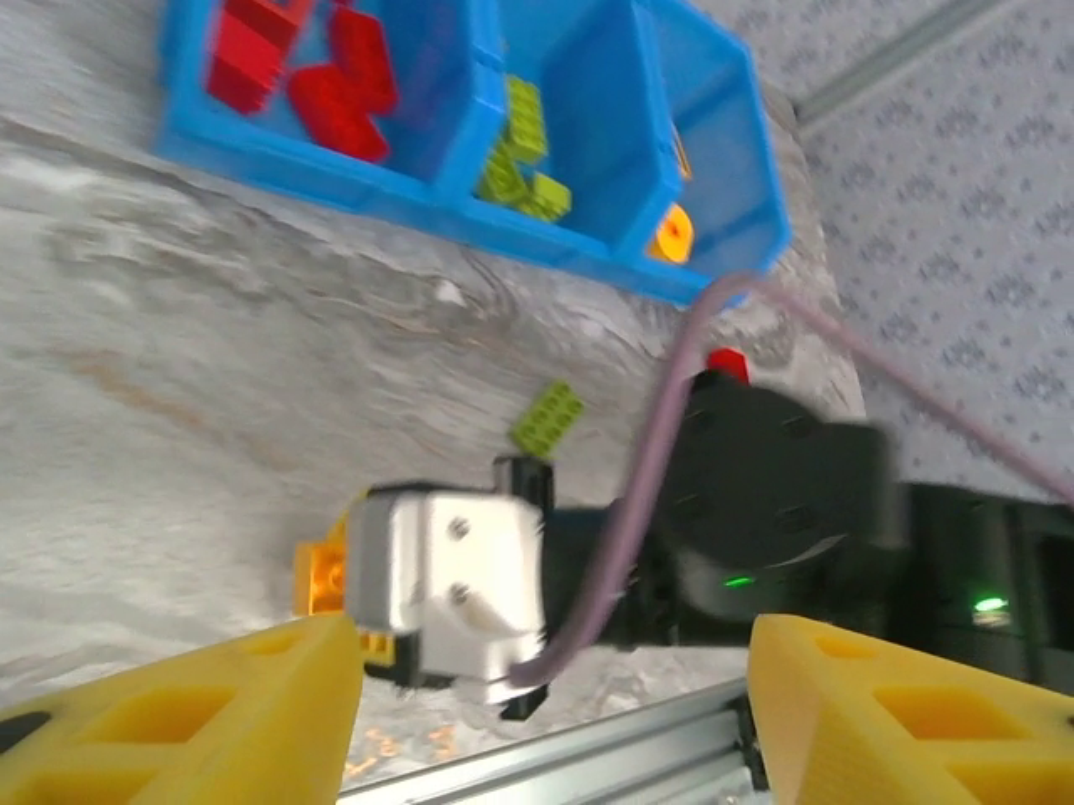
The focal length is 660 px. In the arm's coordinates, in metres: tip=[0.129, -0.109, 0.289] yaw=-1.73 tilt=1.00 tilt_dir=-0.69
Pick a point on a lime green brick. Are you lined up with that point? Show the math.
Lime green brick: at (557, 410)
Where the gripper would land, going straight down: (177, 651)
Gap right in the picture: about 0.218 m
Gap up in the picture: about 0.166 m
Picture right, in the arm's axes = (cos(yaw), sin(yaw)) = (cos(-1.73), sin(-1.73)) = (-0.159, -0.987)
Picture up, in the arm's axes = (-sin(yaw), cos(yaw)) = (0.987, -0.159)
Move = gap right * picture right + gap up * picture up = 0.218 * (-0.159, -0.987) + 0.166 * (0.987, -0.159) = (0.129, -0.242) m
Goal = tip + move = (0.129, -0.109) + (0.129, -0.242) = (0.258, -0.351) m
Length of the move = sqrt(0.129^2 + (-0.242)^2) = 0.274 m
Lined up (within 0.02 m)? 0.274 >= 0.02, so no
